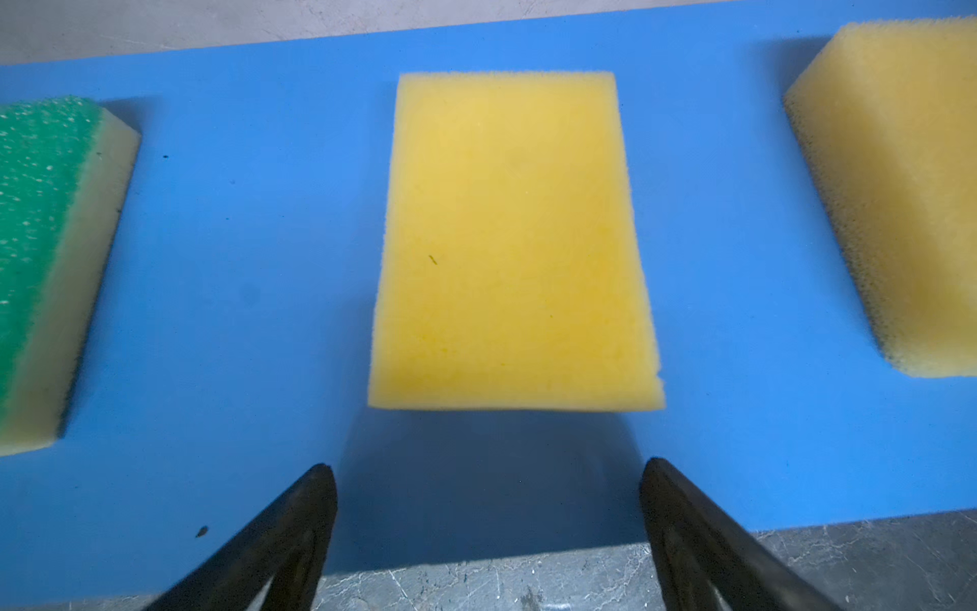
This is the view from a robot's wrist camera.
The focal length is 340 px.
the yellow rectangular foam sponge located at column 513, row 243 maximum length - 97 mm.
